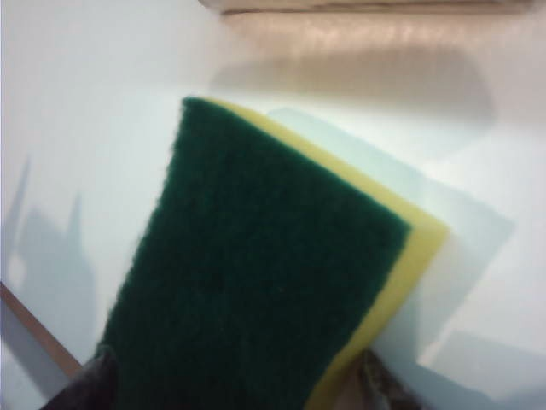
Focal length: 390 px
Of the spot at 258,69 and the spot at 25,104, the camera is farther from the spot at 25,104.
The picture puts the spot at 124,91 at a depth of 16.7 centimeters.
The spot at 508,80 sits 8.3 centimeters from the camera.
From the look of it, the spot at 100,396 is 8.4 centimeters from the camera.
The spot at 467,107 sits 8.8 centimeters from the camera.
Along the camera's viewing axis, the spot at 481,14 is 8.6 centimeters out.
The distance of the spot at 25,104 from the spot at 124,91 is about 10.2 centimeters.
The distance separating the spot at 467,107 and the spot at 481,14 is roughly 2.0 centimeters.
